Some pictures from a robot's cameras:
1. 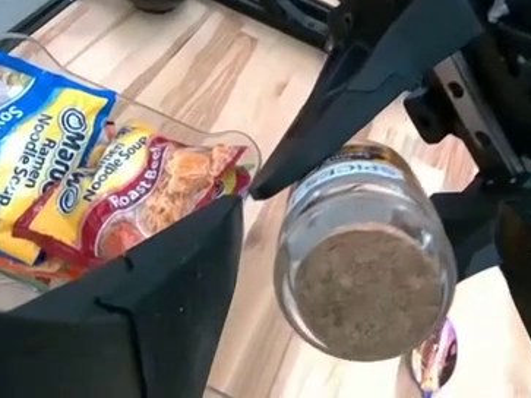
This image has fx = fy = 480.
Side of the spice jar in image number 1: right.
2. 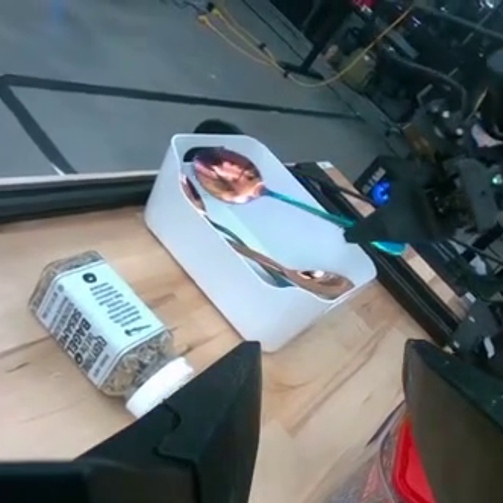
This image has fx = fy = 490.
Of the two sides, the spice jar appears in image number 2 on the left.
